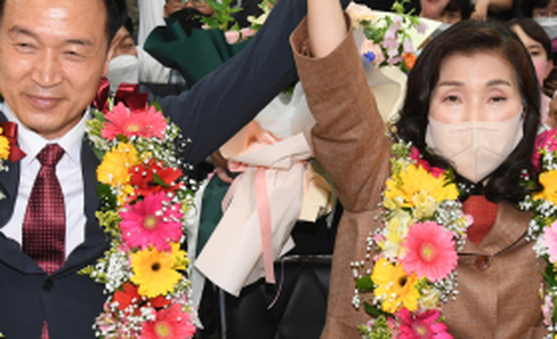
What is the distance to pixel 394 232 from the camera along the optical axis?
7.13 ft

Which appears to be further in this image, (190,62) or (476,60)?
(190,62)

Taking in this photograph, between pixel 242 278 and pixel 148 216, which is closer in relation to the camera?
pixel 148 216

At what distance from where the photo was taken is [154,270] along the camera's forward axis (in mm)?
1998

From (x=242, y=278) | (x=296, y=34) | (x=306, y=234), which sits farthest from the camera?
(x=306, y=234)

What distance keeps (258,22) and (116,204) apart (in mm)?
1214

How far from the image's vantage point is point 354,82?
194 centimetres

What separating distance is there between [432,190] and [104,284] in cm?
72

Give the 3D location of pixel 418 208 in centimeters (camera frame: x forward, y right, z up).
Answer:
(216, 30, -8)

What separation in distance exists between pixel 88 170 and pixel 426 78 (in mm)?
769

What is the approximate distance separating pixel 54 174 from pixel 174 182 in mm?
246

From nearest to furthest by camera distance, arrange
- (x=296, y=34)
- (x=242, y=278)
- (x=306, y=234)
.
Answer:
1. (x=296, y=34)
2. (x=242, y=278)
3. (x=306, y=234)

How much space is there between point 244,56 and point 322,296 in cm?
121

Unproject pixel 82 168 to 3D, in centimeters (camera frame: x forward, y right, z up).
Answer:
(205, -41, 0)

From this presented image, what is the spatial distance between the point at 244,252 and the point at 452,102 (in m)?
0.82

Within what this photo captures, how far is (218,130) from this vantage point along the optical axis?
81.5 inches

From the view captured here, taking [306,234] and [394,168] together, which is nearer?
[394,168]

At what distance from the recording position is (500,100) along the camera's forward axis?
2.17 meters

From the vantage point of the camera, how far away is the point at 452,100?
7.17ft

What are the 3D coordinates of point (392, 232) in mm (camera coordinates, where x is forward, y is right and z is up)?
(2178, 247, -137)

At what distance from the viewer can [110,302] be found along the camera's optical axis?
6.54ft

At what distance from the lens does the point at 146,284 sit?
1.97 meters

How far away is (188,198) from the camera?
6.92 feet
